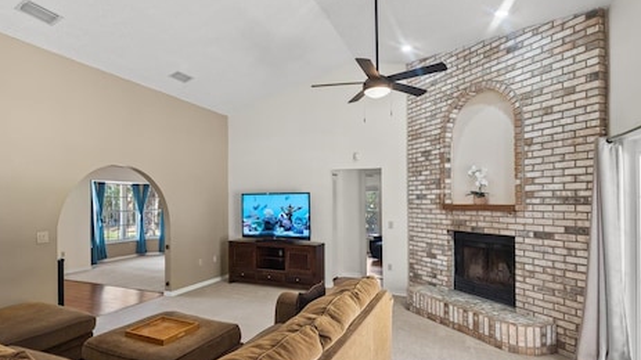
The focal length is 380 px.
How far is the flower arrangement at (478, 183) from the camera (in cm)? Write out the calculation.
Edges: (475, 165), (479, 198)
Real size ≈ 39.3 cm
Size in pixels = sqrt((479 - 475)^2 + (198 - 165)^2) = 33 px
Depth = focal length * real size / size in pixels = 380 * 39.3 / 33 = 452.5 cm
